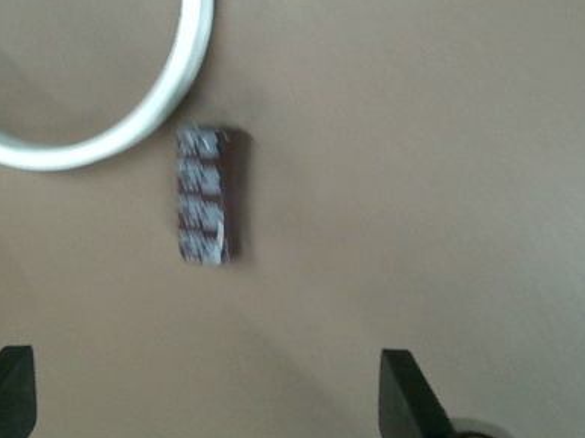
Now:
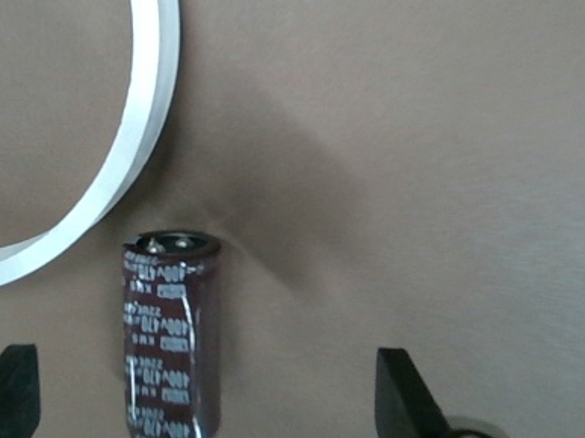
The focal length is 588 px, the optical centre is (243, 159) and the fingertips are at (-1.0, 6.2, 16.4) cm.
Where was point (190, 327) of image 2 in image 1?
[222, 178]
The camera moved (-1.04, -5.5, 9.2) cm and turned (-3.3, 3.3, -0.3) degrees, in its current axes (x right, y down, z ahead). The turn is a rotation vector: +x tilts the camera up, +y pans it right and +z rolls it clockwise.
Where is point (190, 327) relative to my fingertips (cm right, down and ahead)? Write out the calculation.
Same point in image 1: (222, 178)
Lens distortion: small
Without the rotation = (222, 178) rotated by (3.3, -3.3, 0.3) degrees = (188, 144)
Parallax in y = 144 − 327 = -183 px
Pixels from centre = 144 − 159 = -15 px
Depth = (focal length × move down − pixels from centre × move ahead) ÷ parallax = (588 × (-5.5) − (-15) × 9.2) ÷ (-183) = (-3234 − (-138)) ÷ (-183) = -3096 ÷ (-183) = 16.9 cm
Right of the camera = (x − centre x) × depth ÷ focal length = (190 − 243) × 16.9 ÷ 588 = -1.5 cm
Down from the camera = (y − centre y) × depth ÷ focal length = (327 − 159) × 16.9 ÷ 588 = 4.8 cm
Offset = (right, down, depth) − fingertips = (-1.5, 4.8, 16.9) − (-1.0, 6.2, 16.4) = (-0.5, -1.4, 0.5) cm
Between the fingers? maybe
